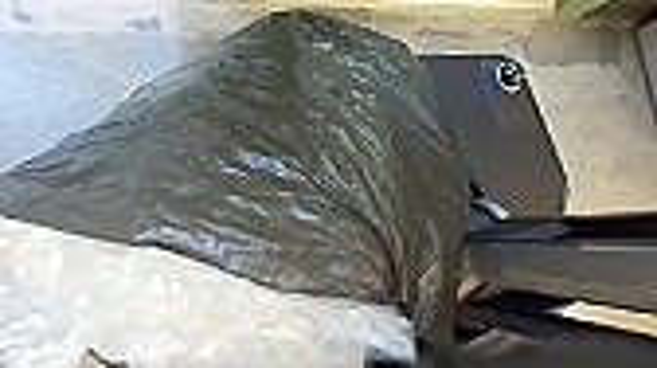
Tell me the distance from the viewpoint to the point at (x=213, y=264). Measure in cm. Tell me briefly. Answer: About 12.5 centimetres from the camera.
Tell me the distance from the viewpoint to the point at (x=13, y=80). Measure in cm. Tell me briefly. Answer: About 63.0 centimetres from the camera.
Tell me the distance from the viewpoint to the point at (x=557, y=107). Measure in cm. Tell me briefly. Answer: About 110.6 centimetres from the camera.
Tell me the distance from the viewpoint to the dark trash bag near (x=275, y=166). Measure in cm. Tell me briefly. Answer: About 14.9 centimetres from the camera.
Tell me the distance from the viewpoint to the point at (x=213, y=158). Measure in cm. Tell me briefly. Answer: About 15.0 centimetres from the camera.
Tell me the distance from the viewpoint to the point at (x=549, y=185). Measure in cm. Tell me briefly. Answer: About 59.9 centimetres from the camera.
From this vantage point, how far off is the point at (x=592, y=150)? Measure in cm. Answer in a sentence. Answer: It's about 113.1 centimetres away.
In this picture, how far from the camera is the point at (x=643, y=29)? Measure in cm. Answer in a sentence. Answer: I'd estimate 129.2 centimetres.
